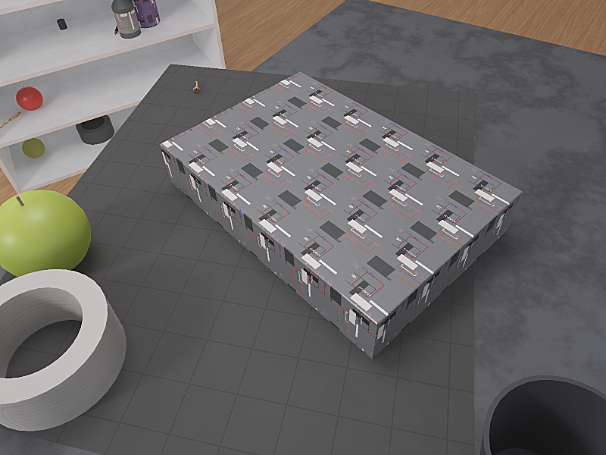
Input: Work out how far the box at (342,203) is from the camera's viewpoint. Answer in inches.
Output: 17.1
Input: Work out how far the point at (354,337) is from the camera's viewpoint. Answer in inches.
Output: 15.5
Input: Work out how far the point at (595,387) is from the camera's viewpoint. Answer in inches.
Output: 14.6
Input: Work out how far the point at (359,318) is from the camera's viewpoint. Answer in inches.
Output: 14.5
Input: Work out how far the point at (201,5) is from the camera's viewpoint. Answer in inches.
Output: 59.2
Input: Work out how far the point at (544,356) is from the camera's viewpoint. Answer in inches.
Output: 15.3
